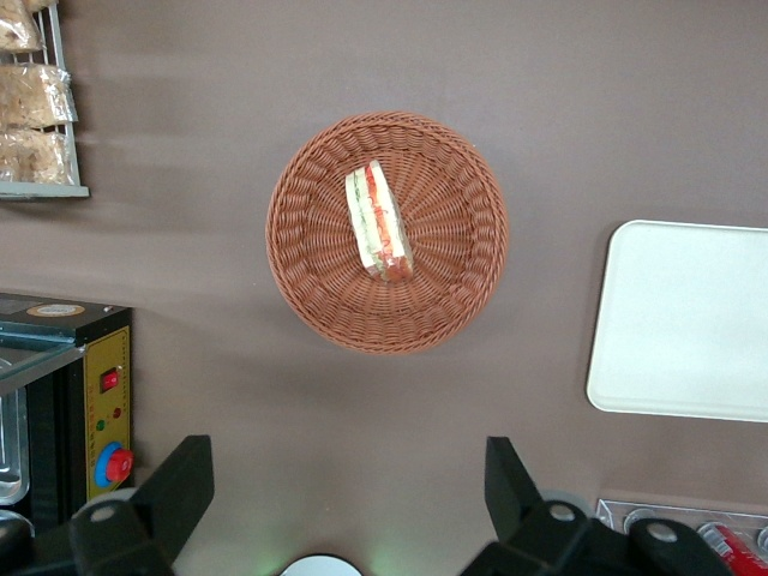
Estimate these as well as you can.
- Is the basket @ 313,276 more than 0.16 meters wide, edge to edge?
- Yes
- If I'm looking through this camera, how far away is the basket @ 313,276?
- 619 millimeters
